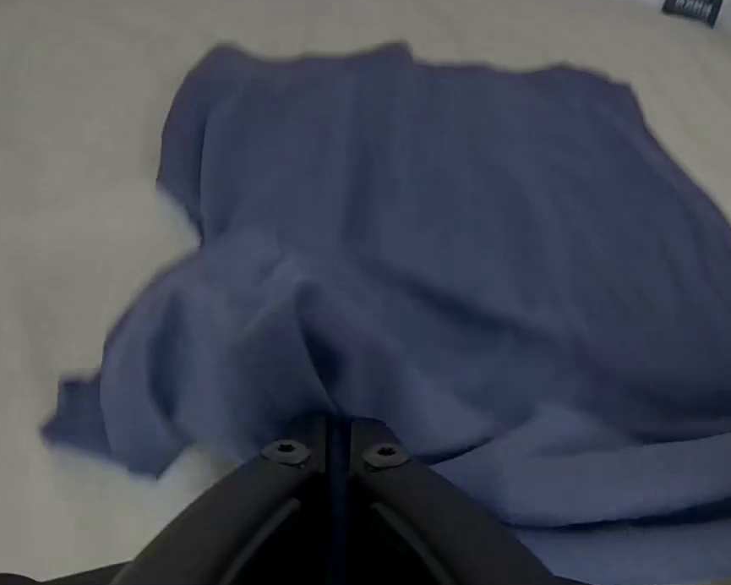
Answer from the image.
depth at pixel [32, 134]:
11 inches
pixel [495, 537] distance from lens:
3 inches
distance from camera to pixel [583, 68]:
17 inches
camera-to-pixel [376, 195] distance:
11 inches
pixel [608, 285] distance to camera:
11 inches
pixel [119, 122] distance from lens:
12 inches
